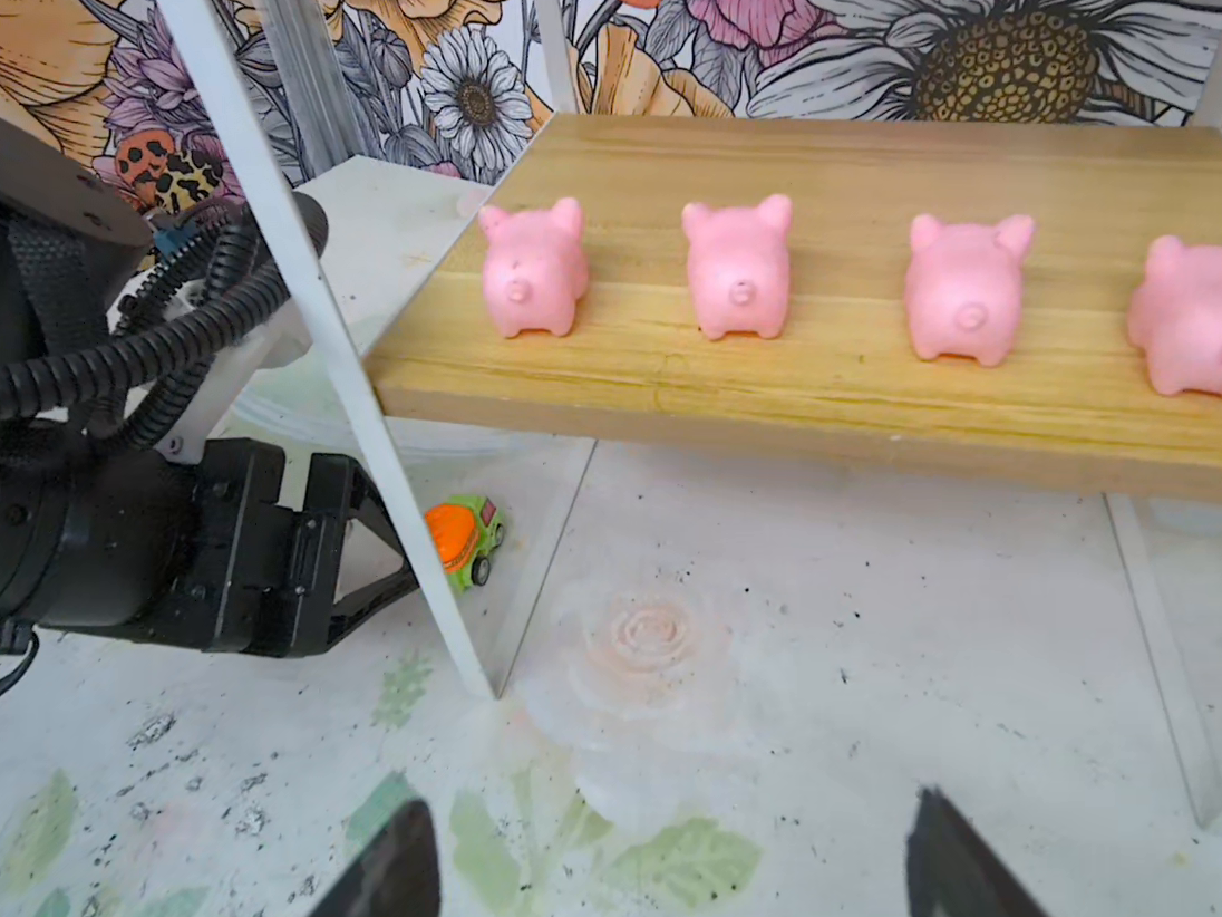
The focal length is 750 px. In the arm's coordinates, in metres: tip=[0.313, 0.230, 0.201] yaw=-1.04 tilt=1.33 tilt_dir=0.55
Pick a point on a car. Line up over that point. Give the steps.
Car: at (481, 531)
Going straight down, the gripper lands: below the image
Gap right in the image ≈ -0.102 m
Gap up in the image ≈ 0.206 m
Image right, in the arm's axes = (cos(yaw), sin(yaw)) = (cos(-1.04), sin(-1.04)) = (0.506, -0.862)
Image up, in the arm's axes = (-sin(yaw), cos(yaw)) = (0.862, 0.506)
Move = gap right · image right + gap up · image up = -0.102 · (0.506, -0.862) + 0.206 · (0.862, 0.506) = (0.126, 0.192) m
Goal = tip + move = (0.313, 0.230) + (0.126, 0.192) = (0.439, 0.422) m
Length of the move = √(0.126² + 0.192²) = 0.230 m
Lined up already (within 0.02 m)? 0.230 ≥ 0.02, so no
